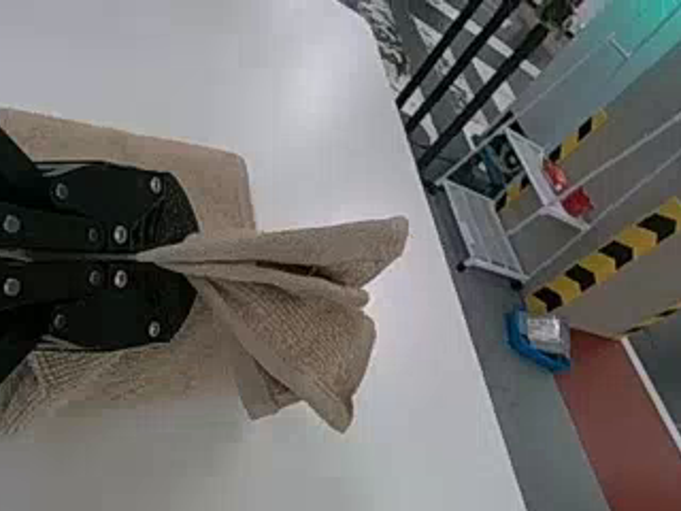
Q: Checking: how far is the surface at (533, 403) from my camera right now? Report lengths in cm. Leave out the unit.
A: 186.7
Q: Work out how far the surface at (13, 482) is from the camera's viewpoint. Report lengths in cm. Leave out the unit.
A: 22.8
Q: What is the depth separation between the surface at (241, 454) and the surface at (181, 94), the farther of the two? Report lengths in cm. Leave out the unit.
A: 18.3
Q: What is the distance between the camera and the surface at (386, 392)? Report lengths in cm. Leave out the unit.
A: 38.8
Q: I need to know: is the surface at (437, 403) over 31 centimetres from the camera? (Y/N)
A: Y
